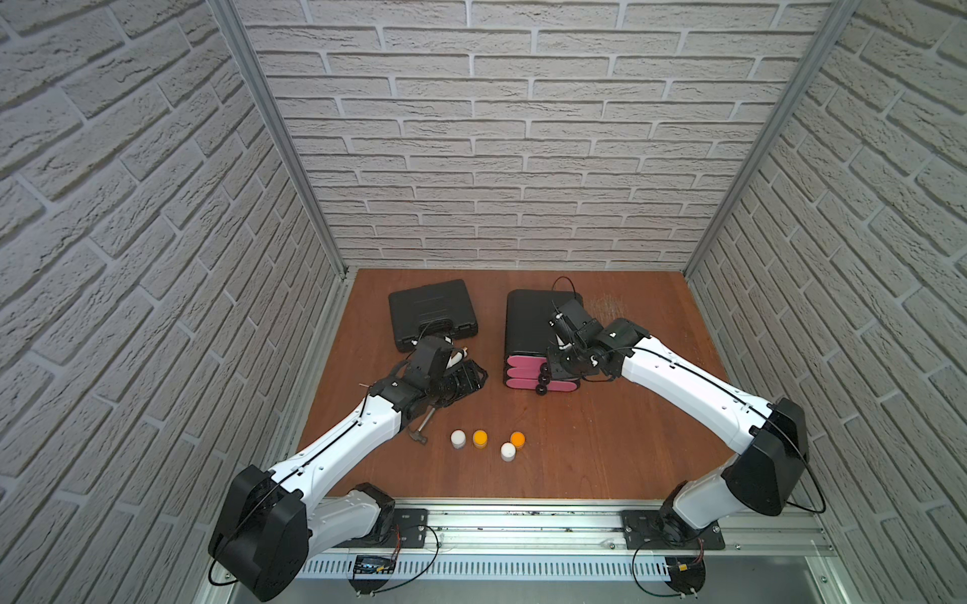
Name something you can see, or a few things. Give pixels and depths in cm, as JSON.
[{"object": "orange paint can", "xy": [517, 438], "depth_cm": 85.6}, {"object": "yellow paint can", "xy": [480, 439], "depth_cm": 84.5}, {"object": "right small connector board", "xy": [686, 573], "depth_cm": 72.5}, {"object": "black plastic tool case", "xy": [450, 303], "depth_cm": 107.6}]
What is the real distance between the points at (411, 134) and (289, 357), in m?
0.665
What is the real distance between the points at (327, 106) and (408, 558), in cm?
101.2
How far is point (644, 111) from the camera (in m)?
0.871
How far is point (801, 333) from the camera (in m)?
0.805
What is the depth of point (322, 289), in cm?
116.1
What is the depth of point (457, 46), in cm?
76.5
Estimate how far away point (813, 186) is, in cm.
78.0
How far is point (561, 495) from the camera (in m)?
0.806
